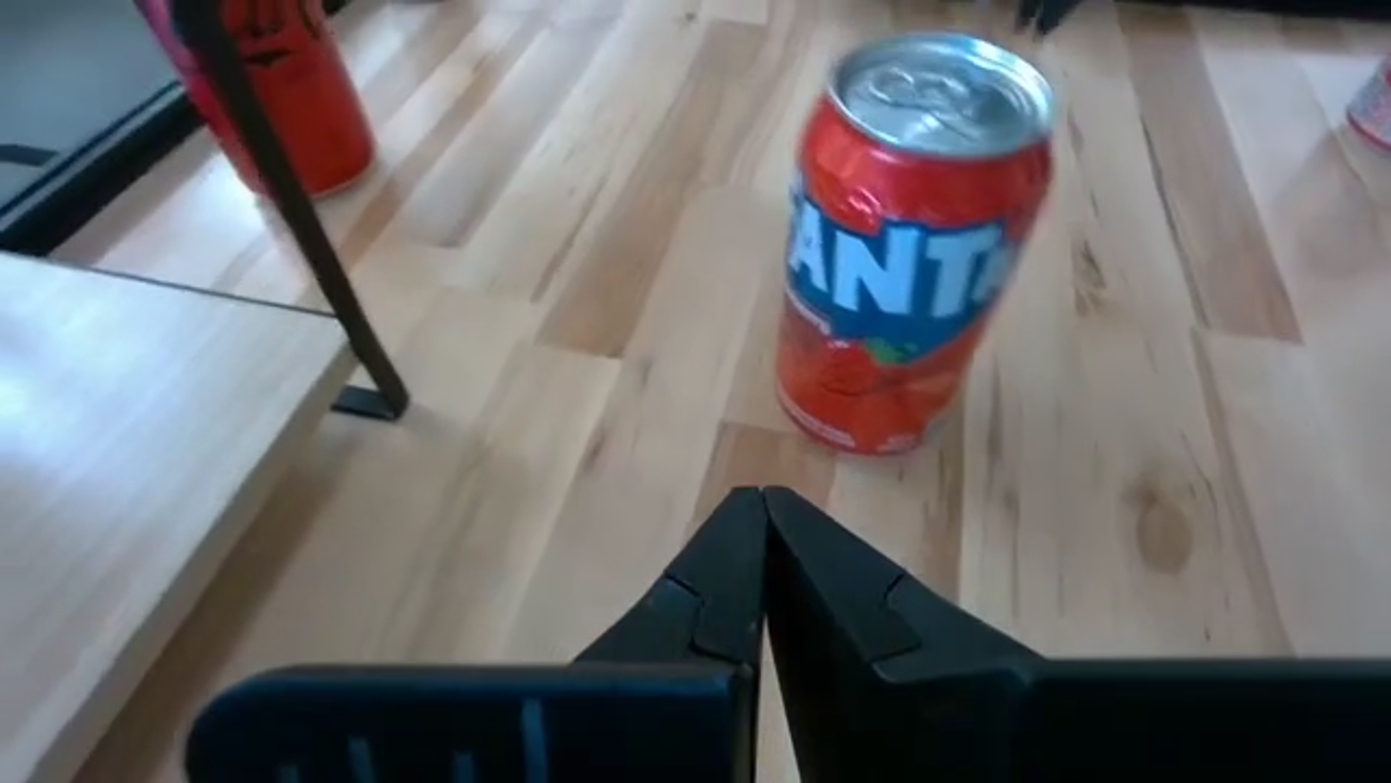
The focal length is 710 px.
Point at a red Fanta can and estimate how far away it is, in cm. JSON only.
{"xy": [924, 162], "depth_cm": 16.1}
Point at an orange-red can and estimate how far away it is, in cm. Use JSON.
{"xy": [283, 35], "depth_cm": 28.7}
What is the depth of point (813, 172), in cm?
17.9
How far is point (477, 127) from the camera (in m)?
0.380
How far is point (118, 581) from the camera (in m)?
0.178
